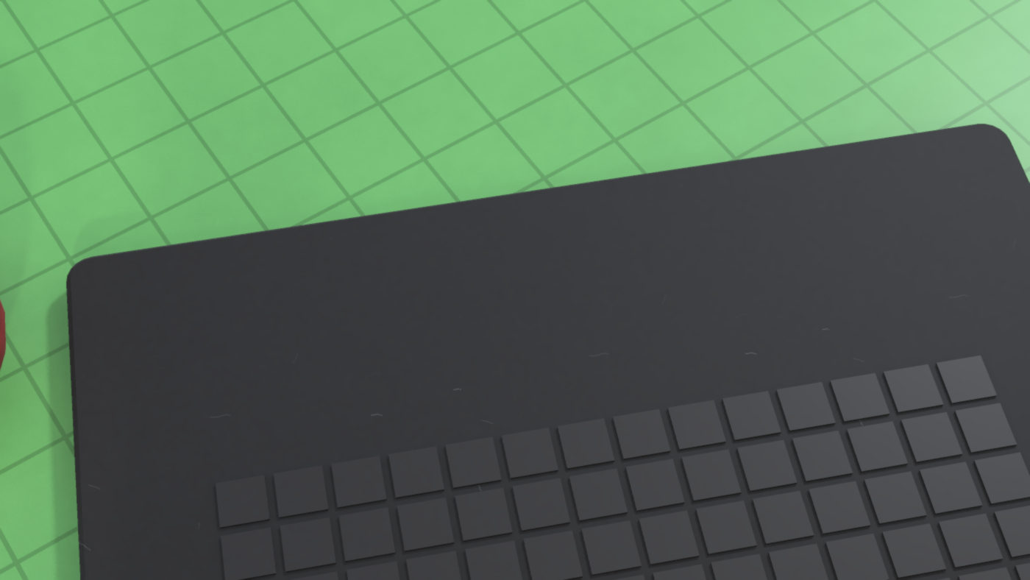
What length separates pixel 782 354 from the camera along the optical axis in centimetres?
55.1

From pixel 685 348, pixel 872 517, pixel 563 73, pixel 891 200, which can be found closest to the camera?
pixel 872 517

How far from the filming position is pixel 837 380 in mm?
544

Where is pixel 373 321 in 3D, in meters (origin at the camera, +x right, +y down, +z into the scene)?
(-0.049, 0.011, 0.557)

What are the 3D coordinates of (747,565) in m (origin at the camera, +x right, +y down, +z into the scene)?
(0.074, 0.087, 0.507)

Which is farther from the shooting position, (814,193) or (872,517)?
(814,193)

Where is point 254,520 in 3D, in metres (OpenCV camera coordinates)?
(-0.084, 0.074, 0.514)

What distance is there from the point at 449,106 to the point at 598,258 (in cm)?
9.8

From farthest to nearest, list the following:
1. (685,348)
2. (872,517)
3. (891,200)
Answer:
(891,200) → (685,348) → (872,517)

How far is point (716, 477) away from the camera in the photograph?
20.63 inches

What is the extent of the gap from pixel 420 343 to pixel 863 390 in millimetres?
152

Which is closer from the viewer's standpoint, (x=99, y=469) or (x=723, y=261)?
(x=99, y=469)

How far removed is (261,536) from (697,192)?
0.666 feet

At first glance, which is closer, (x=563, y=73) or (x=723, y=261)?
(x=723, y=261)

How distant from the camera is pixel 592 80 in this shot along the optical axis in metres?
0.633

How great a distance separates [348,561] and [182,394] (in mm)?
85

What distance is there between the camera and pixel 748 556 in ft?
1.669

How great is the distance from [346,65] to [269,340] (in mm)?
137

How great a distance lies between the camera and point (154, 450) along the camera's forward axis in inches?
20.82

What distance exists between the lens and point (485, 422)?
21.08 inches

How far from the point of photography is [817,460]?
52.8 cm

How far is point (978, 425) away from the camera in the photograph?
0.536m

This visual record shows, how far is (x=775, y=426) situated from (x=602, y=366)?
2.44 inches
